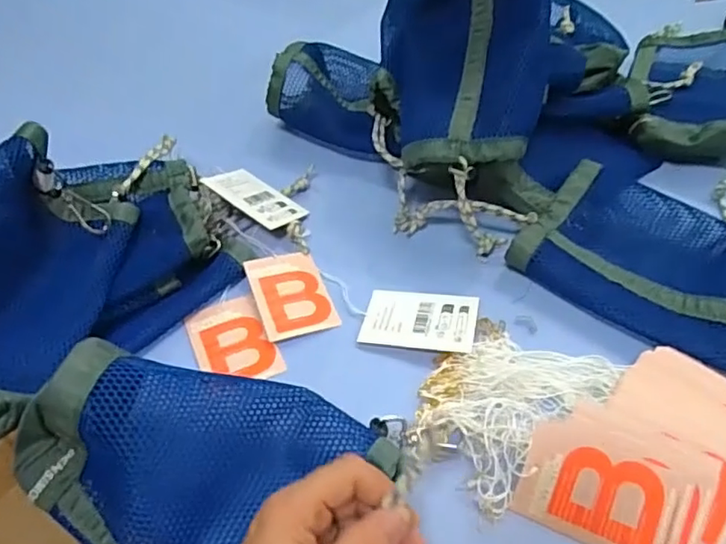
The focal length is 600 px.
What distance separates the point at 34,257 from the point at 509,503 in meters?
0.371

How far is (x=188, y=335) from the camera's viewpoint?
0.434m

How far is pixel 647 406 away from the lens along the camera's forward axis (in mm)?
360

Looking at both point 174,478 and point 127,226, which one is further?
point 127,226

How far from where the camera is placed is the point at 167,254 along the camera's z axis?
1.533ft

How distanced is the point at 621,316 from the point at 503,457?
0.483 feet

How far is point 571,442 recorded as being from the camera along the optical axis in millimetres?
351

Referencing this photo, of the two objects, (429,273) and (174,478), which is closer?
(174,478)

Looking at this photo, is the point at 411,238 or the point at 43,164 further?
the point at 411,238

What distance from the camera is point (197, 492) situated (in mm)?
332

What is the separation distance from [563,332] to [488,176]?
14.6cm

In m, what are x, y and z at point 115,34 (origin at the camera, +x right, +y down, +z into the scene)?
(-0.398, -0.382, 0.964)

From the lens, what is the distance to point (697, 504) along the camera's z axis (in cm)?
32.8

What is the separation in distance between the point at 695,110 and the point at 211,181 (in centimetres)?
46.8

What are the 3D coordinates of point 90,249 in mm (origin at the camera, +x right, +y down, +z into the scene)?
(-201, -17, 440)

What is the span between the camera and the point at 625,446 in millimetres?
345

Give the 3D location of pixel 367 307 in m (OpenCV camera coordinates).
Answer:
(0.003, 0.027, 0.451)

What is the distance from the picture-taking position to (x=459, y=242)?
49.7 cm

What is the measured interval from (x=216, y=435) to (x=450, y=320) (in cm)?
18.0

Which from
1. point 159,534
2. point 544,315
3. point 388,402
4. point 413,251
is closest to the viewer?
point 159,534

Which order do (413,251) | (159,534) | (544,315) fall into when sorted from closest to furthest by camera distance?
(159,534) < (544,315) < (413,251)

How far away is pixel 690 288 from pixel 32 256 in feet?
1.569

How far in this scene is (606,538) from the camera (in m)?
0.328
